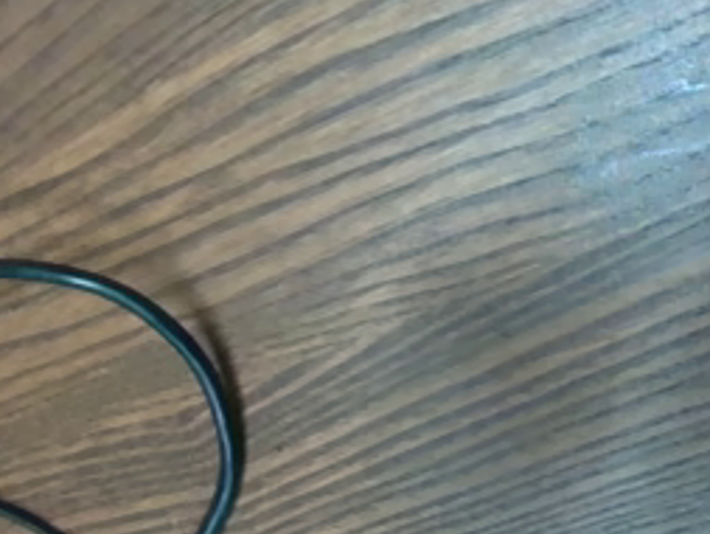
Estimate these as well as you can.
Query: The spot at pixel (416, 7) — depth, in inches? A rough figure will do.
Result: around 7 in
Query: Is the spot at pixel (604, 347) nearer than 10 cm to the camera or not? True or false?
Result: false
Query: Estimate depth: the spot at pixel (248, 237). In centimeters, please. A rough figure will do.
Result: around 21 cm
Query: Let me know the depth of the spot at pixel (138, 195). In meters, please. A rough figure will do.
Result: around 0.22 m
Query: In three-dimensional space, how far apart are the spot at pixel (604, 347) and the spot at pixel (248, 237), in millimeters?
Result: around 84 mm
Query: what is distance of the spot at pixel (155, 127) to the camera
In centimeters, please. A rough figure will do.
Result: around 22 cm
